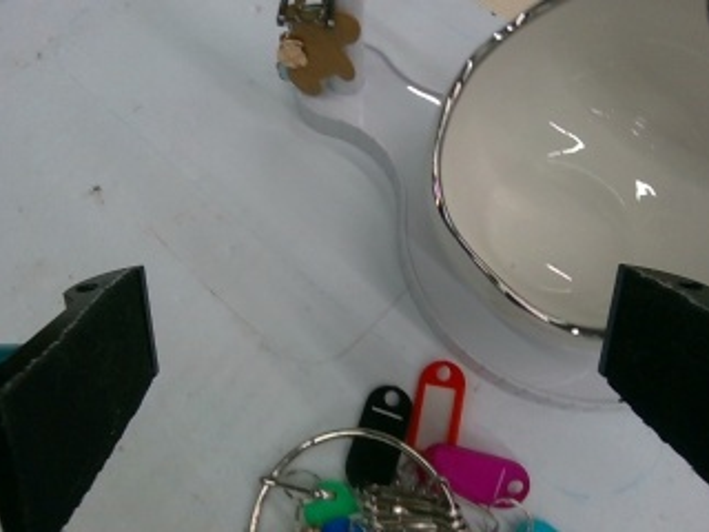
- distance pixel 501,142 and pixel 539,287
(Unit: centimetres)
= 6.9
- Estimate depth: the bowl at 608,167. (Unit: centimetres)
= 22.8
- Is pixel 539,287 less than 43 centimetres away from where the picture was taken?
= yes
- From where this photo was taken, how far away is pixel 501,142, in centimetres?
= 22.2
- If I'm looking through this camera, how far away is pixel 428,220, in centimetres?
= 23.8
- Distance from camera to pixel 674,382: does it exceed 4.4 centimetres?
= yes
